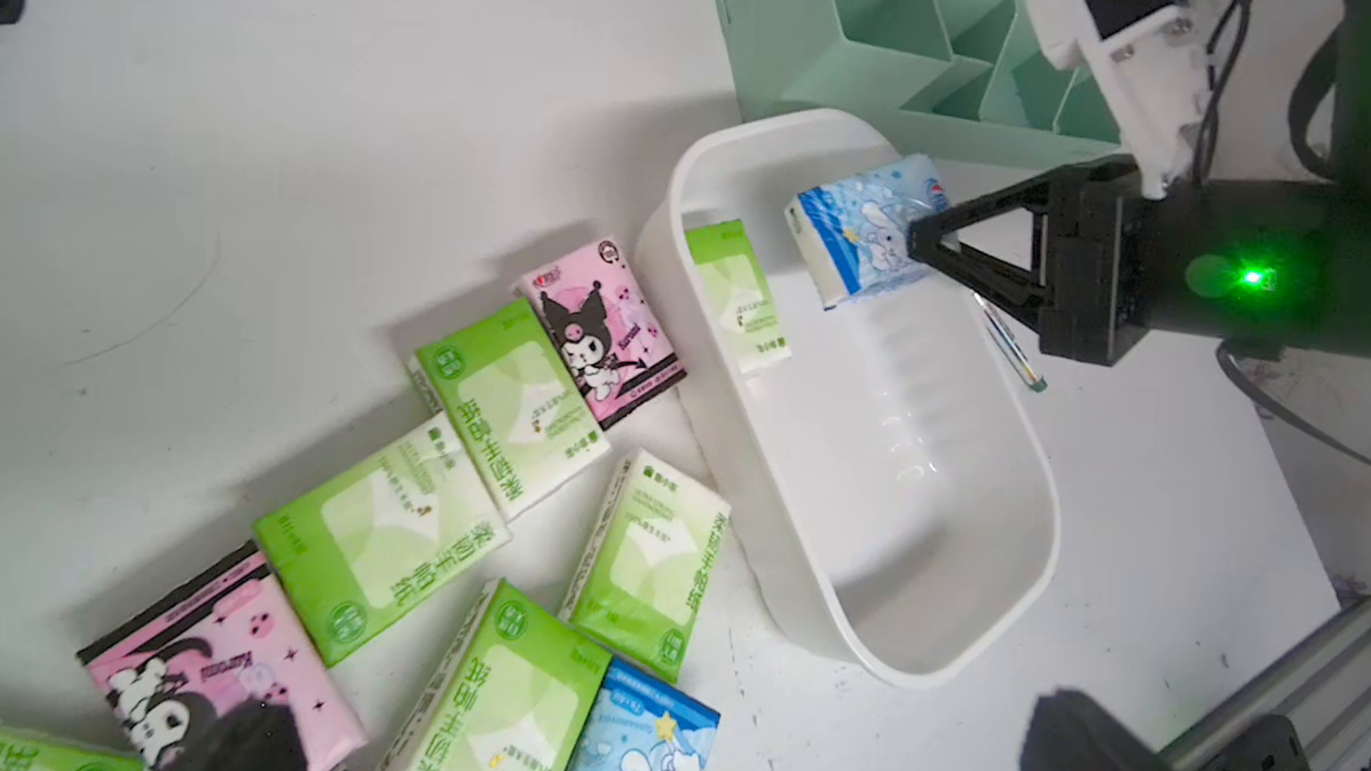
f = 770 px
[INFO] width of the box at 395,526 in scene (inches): 2.0
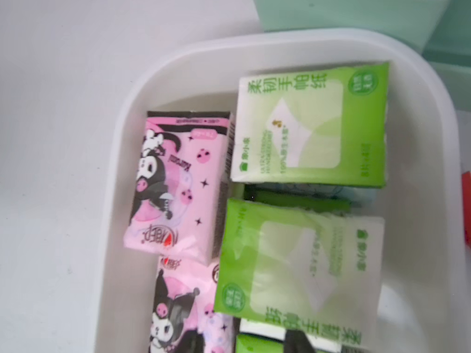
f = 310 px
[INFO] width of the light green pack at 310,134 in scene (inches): 2.6
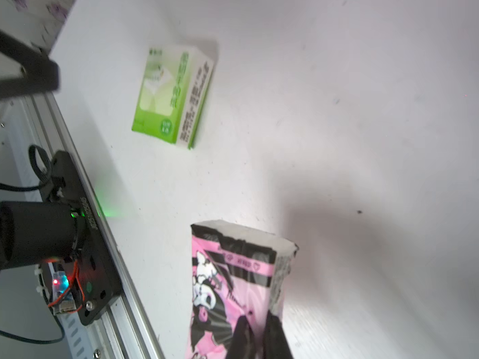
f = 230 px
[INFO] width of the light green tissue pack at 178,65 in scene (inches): 2.1
